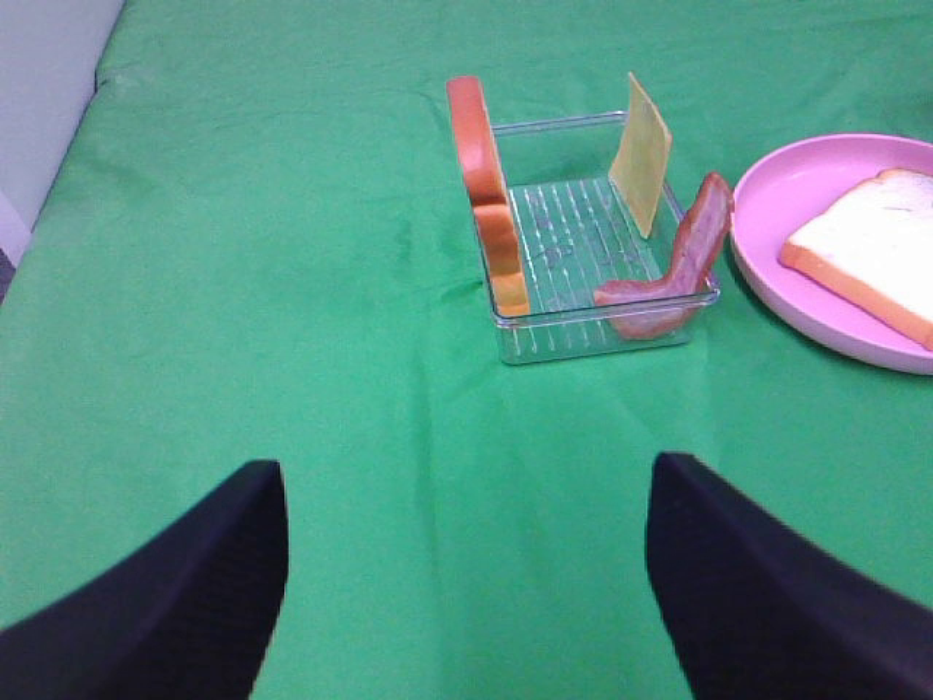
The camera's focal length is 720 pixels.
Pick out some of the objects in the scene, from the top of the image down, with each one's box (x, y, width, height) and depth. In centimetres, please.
tan rectangular slice: [609, 73, 63, 165], 50.1 cm
bread slice: [446, 76, 85, 240], 39.3 cm
pink plate: [732, 134, 201, 241], 52.7 cm
bread slice: [778, 168, 155, 182], 45.6 cm

